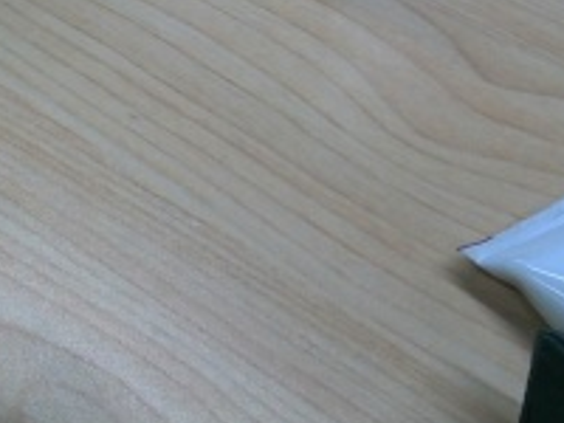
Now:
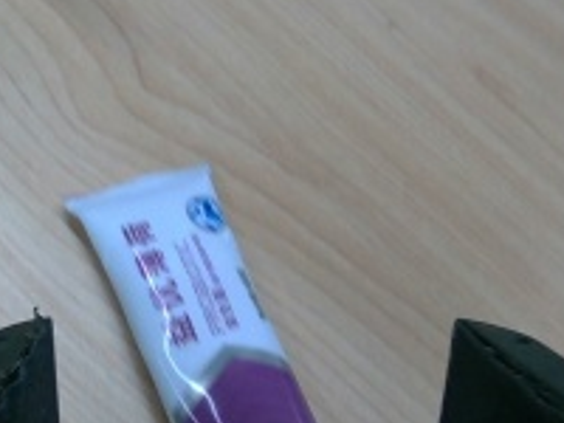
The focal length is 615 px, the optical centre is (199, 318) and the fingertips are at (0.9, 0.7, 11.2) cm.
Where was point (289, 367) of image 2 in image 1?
out of view
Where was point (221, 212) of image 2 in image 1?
out of view
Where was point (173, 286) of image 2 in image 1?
out of view
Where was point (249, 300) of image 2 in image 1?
out of view
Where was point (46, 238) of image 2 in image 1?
[440, 314]
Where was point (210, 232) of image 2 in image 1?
out of view
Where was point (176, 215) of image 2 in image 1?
out of view
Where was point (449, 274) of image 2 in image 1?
out of view
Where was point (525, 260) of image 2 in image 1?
out of view
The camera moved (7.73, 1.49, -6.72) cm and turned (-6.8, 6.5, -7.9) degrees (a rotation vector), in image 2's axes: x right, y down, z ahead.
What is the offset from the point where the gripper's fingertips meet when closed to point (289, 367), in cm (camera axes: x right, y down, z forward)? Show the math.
Match in image 1: out of view, so can't triangulate
Depth by eye ≈ 16.6 cm
Right of the camera = (x - centre x) × depth / focal length = (289 - 199) × 16.6 / 615 = 2.4 cm
Down from the camera = (y - centre y) × depth / focal length = (367 - 318) × 16.6 / 615 = 1.3 cm
From the fingertips = (right, down, depth) - fingertips = (2.4, 1.3, 16.6) - (0.9, 0.7, 11.2) = (1.5, 0.6, 5.4) cm
Between the fingers? no
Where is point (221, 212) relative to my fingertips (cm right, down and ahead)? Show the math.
Match in image 1: out of view, so can't triangulate
Depth by eye ≈ 18.1 cm
Right of the camera = (x - centre x) × depth / focal length = (221 - 199) × 18.1 / 615 = 0.6 cm
Down from the camera = (y - centre y) × depth / focal length = (212 - 318) × 18.1 / 615 = -3.1 cm
From the fingertips = (right, down, depth) - fingertips = (0.6, -3.1, 18.1) - (0.9, 0.7, 11.2) = (-0.3, -3.8, 6.9) cm
Between the fingers? no
